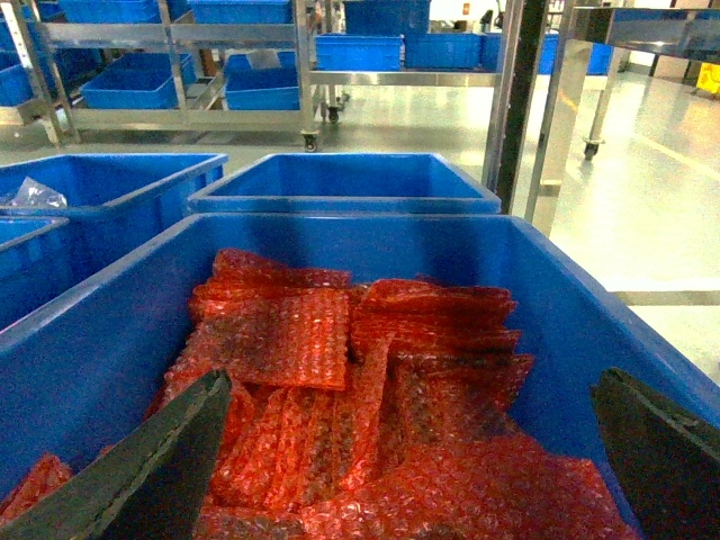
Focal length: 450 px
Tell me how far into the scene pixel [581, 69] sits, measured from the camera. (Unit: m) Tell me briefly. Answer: The distance from the camera to pixel [581, 69] is 0.650 m.
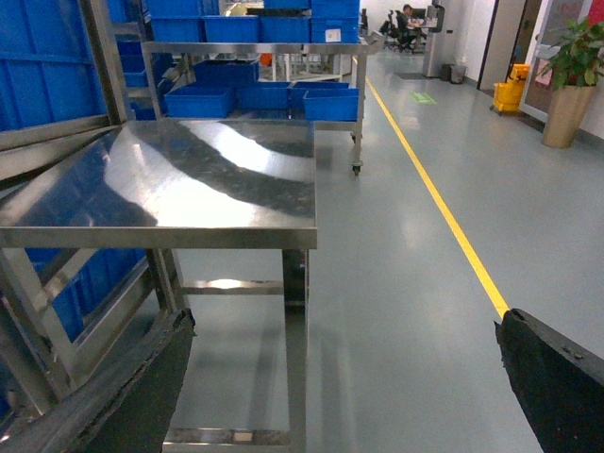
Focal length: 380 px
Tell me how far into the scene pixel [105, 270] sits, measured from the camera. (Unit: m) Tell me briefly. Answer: The distance from the camera to pixel [105, 270] is 1.186 m.
